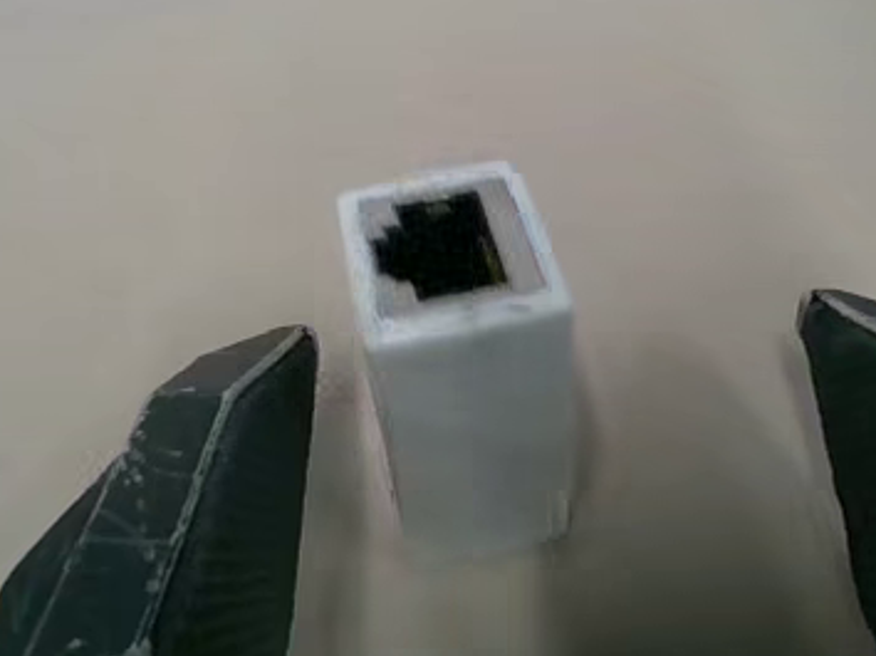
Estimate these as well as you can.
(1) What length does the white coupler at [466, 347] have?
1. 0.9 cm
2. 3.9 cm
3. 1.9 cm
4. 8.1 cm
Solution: 2. 3.9 cm
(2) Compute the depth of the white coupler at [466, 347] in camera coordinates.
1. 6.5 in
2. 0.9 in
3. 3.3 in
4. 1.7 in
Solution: 3. 3.3 in
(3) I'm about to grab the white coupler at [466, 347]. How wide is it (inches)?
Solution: 0.7 in
